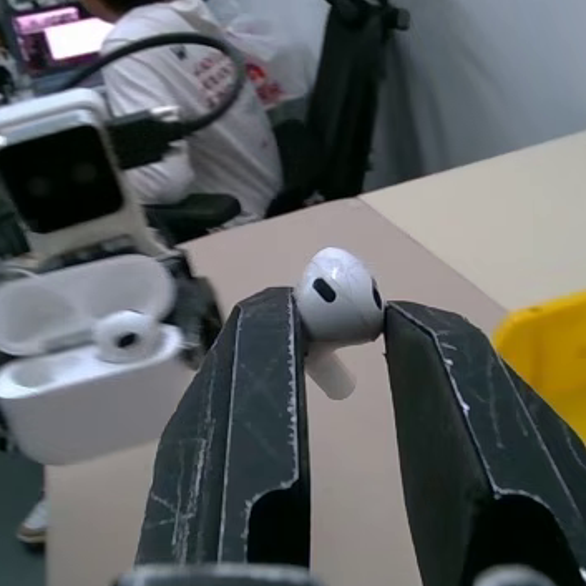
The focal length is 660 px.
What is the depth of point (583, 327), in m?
0.424
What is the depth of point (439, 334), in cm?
7.9
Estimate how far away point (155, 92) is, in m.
1.053
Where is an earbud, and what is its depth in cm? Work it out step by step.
Location: (125, 336)
Endpoints: (93, 336), (158, 336)
Apparent span = 158 − 93 = 65 px
Actual span ≈ 1.7 cm
Distance from the camera = focal length × actual span ÷ apparent span = 660 × 1.7 ÷ 65 = 17.3 cm
